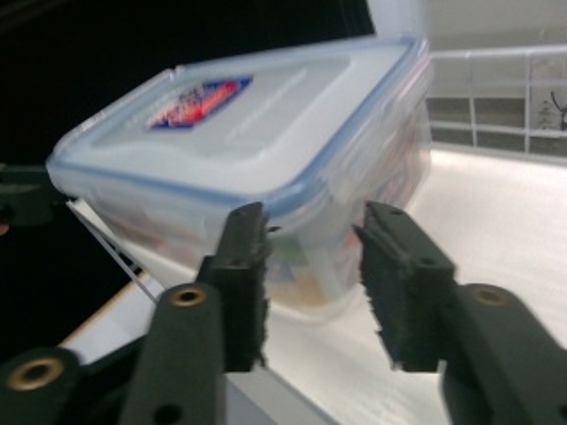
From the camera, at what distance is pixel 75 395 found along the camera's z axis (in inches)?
1.97

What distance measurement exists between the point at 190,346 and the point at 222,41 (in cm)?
135.2

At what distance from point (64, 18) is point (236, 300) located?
1185 mm

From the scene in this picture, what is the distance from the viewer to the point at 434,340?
0.246 ft

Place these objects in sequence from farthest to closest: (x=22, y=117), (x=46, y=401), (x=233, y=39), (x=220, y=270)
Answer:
(x=233, y=39) > (x=22, y=117) > (x=220, y=270) > (x=46, y=401)

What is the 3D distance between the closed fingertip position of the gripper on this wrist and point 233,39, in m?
1.317

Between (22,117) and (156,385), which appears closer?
(156,385)

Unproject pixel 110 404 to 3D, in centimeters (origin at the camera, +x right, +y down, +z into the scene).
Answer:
(-2.5, 2.8, 5.6)

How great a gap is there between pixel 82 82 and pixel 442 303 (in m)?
1.195

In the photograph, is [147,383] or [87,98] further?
[87,98]

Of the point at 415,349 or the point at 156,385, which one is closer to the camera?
the point at 156,385

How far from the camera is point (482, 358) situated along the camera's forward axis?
5.7cm

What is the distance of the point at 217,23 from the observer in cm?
123.4

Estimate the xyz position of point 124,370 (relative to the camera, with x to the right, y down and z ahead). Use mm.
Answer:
(-25, 25, 59)

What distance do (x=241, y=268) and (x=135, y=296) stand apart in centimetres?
52.0

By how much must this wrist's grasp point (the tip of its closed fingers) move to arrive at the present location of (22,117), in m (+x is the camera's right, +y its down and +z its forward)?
(-0.678, -0.250, 0.863)

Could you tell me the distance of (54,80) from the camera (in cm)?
100.3

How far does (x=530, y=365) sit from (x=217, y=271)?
0.172ft

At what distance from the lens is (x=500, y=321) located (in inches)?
2.48

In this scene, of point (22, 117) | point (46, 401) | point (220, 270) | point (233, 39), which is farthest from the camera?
point (233, 39)

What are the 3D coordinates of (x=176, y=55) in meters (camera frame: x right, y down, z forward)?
(-0.333, -0.487, 1.188)

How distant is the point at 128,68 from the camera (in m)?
1.113

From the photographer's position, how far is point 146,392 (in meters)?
0.048

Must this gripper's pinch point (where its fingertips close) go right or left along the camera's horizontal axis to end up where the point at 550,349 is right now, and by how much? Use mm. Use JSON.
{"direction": "right", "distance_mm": 31}

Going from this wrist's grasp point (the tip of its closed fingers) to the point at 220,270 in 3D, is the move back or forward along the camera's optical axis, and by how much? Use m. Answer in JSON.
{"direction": "back", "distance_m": 0.039}

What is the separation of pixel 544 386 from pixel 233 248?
5.6cm

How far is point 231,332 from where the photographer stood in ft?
0.250
